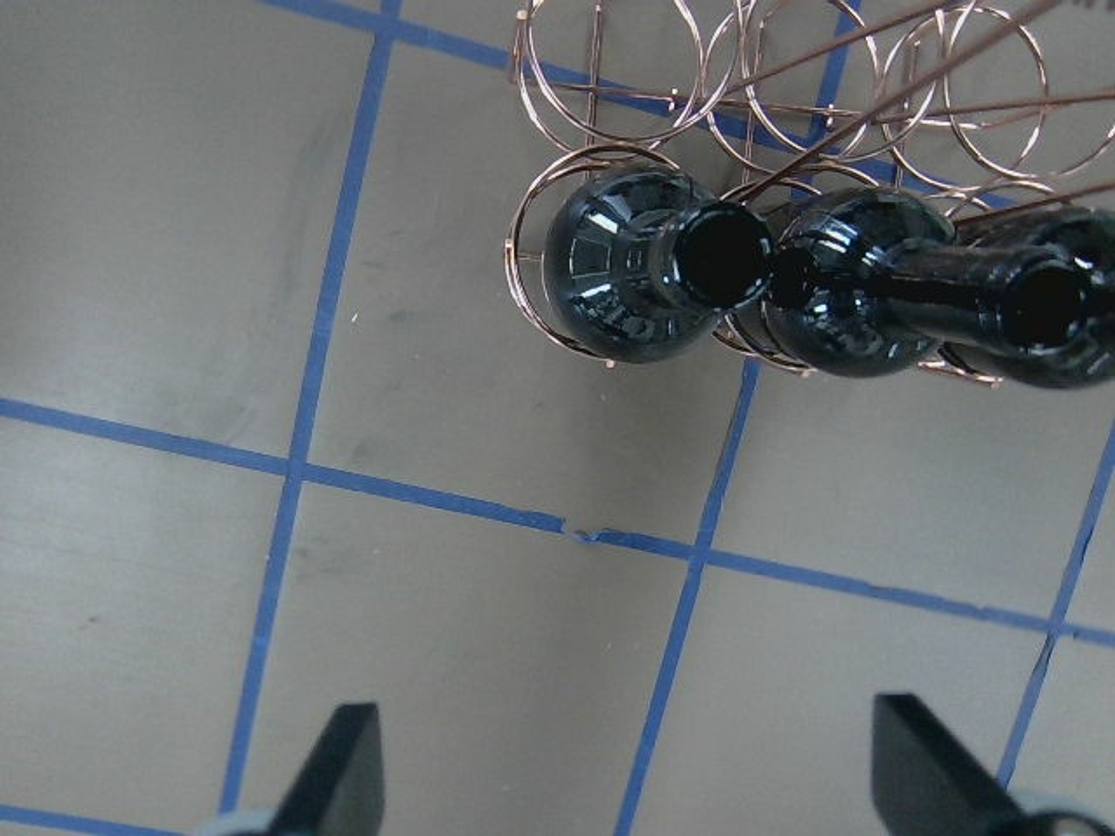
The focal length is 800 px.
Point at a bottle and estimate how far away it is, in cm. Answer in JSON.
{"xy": [683, 235], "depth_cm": 19.9}
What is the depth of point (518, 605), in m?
0.474
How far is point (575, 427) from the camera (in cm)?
45.9
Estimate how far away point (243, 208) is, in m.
0.423
